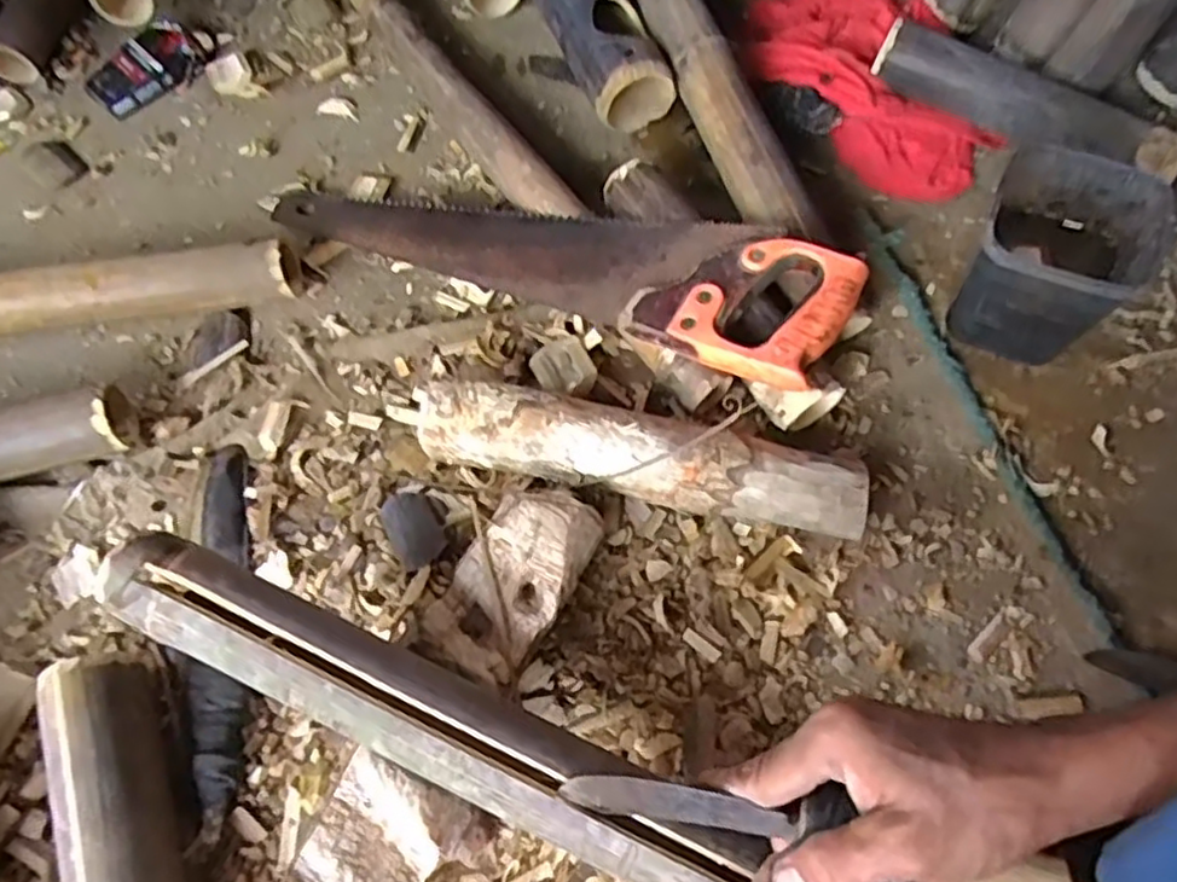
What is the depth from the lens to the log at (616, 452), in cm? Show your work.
Edge pixels: (419, 411), (868, 505)
Physical size across the line of sight ≈ 33.2 cm
Size in the image = √((868 - 419)² + (505 - 411)²) = 459 px
Focal length ≈ 810 px
Depth = focal length · physical size / size in the image = 810 · 33.2 / 459 = 58.6 cm
